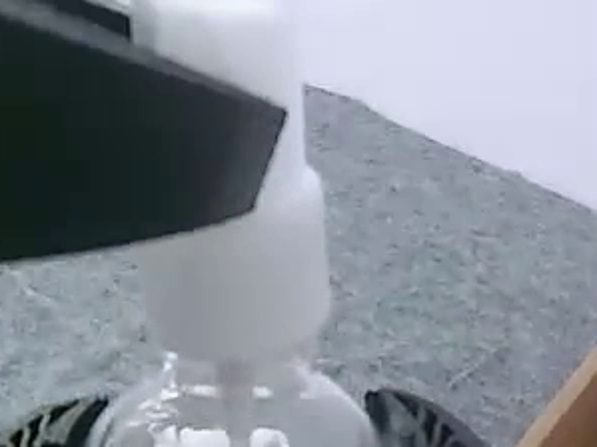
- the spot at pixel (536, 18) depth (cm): 47.6
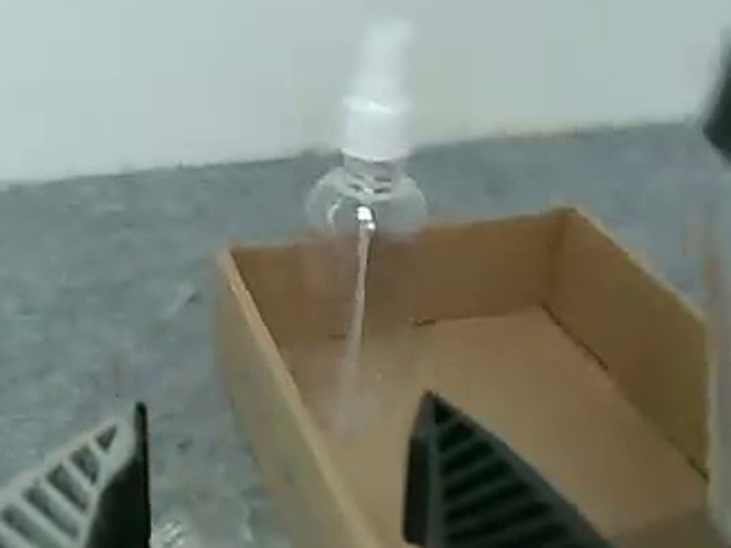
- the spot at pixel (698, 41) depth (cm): 61.7
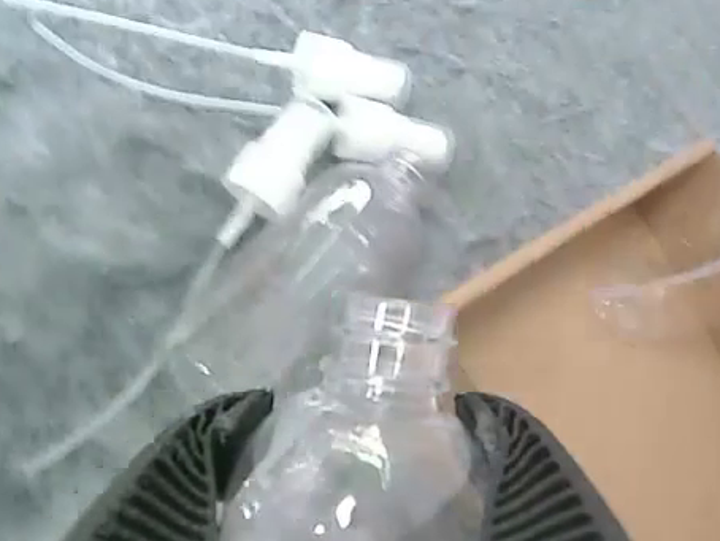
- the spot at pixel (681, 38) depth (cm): 39.8
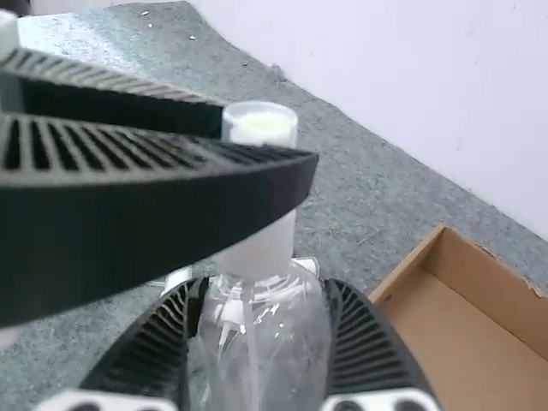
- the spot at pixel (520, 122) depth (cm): 40.5
